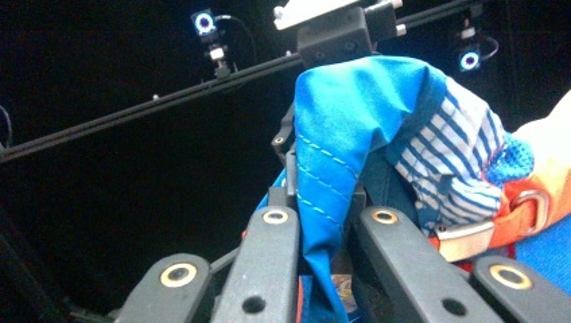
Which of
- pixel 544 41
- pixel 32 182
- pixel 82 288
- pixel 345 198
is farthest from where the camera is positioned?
pixel 82 288

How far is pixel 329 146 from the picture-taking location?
76mm

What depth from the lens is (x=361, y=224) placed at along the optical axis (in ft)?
0.25

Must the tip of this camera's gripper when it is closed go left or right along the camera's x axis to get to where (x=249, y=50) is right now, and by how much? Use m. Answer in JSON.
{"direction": "left", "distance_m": 0.129}

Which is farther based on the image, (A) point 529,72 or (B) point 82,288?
(B) point 82,288

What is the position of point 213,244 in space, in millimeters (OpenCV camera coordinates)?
(-302, 344, 1220)

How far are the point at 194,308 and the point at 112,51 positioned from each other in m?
1.14

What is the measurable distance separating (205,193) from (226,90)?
1.357 feet

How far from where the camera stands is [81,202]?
3.676 ft

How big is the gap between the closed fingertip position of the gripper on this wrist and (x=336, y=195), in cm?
3.8

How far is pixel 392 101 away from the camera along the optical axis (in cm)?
7.7

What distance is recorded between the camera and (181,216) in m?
1.17

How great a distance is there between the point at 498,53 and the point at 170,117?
112.4cm

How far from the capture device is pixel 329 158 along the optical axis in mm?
76

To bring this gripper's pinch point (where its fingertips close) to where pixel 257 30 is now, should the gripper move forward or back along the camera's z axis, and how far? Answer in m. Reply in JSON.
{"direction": "forward", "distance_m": 0.837}

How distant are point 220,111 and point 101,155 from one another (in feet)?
1.53

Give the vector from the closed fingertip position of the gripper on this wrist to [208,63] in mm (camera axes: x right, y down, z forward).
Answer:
(-271, -337, 868)

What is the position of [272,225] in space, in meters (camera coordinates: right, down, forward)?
(-0.003, 0.016, 0.074)

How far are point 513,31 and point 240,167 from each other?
1.01 m

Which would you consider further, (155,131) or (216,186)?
(216,186)

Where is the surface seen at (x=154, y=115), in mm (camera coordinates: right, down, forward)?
(-457, -163, 1013)

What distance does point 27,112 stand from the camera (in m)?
1.01

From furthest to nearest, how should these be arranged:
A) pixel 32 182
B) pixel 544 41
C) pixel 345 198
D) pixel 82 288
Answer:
pixel 82 288 → pixel 32 182 → pixel 544 41 → pixel 345 198

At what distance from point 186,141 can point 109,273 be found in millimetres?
712

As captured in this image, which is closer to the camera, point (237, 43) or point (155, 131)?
point (237, 43)

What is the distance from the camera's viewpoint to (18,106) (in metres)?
1.00

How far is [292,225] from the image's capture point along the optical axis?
7.4cm
